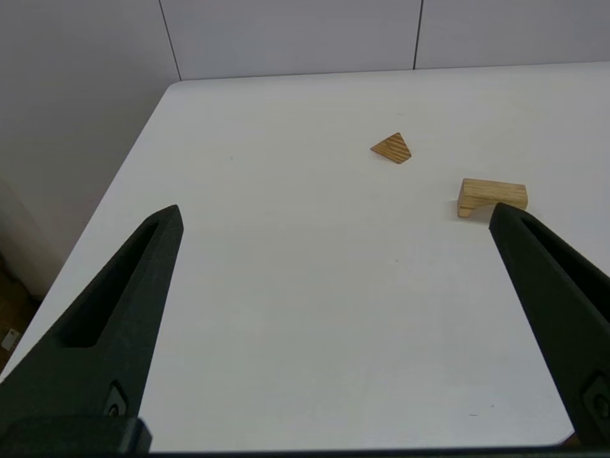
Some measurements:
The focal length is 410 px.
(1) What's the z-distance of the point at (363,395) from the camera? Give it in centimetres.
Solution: About 28.7 cm.
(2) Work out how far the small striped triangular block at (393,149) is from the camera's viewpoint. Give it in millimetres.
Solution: About 515 mm.
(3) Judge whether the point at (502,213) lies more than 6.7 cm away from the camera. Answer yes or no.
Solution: Yes.
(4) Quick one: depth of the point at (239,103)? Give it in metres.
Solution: About 0.639 m.
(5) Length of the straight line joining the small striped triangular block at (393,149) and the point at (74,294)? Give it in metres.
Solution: About 0.385 m.
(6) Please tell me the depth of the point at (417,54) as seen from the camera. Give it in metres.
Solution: About 0.682 m.
